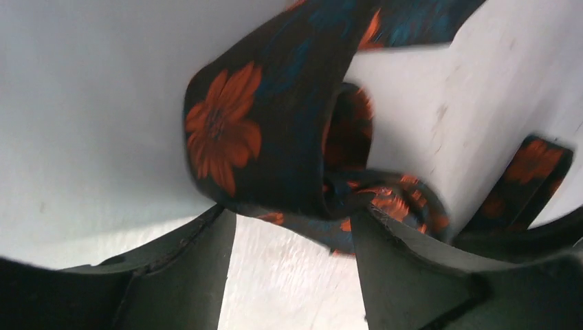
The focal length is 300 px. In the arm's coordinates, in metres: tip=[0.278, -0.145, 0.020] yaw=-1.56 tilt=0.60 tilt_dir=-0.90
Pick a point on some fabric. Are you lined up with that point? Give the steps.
Fabric: at (278, 118)
Going straight down, the gripper lands at: (275, 185)
Offset right in the picture ≈ -0.015 m
Offset up in the picture ≈ 0.054 m
Picture right, in the arm's axes = (cos(yaw), sin(yaw)) = (cos(-1.56), sin(-1.56)) = (0.011, -1.000)
Picture up, in the arm's axes = (-sin(yaw), cos(yaw)) = (1.000, 0.011)
Move = offset right · picture right + offset up · picture up = -0.015 · (0.011, -1.000) + 0.054 · (1.000, 0.011) = (0.054, 0.016) m
Target = tip + move = (0.278, -0.145) + (0.054, 0.016) = (0.332, -0.129) m
Length of the move = √(0.054² + 0.016²) = 0.056 m
Lined up (within 0.02 m)? 0.056 ≥ 0.02, so no
